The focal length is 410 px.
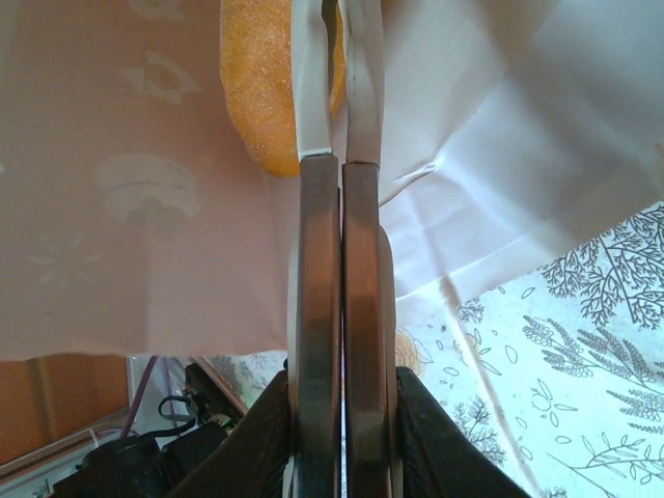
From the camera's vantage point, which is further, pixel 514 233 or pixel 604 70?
pixel 514 233

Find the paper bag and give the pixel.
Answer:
(135, 208)

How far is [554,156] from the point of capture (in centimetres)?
15.3

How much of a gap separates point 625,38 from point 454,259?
0.104 metres

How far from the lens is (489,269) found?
0.607 ft

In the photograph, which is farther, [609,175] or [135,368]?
[135,368]

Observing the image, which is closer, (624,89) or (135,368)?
(624,89)

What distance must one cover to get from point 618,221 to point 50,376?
0.689 meters

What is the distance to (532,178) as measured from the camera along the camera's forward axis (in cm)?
16.0

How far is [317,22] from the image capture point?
81 mm

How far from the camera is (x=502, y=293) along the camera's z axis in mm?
186

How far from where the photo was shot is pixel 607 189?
14.7 centimetres

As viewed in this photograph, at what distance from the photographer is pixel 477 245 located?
0.607ft

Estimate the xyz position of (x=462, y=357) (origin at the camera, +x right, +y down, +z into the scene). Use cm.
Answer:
(6.6, 5.4, 20.8)

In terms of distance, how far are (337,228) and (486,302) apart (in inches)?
5.27

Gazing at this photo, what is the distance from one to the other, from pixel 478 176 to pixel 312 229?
0.117 meters

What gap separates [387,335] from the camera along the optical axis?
81mm

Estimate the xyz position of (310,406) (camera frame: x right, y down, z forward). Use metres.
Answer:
(-0.004, 0.029, 0.075)
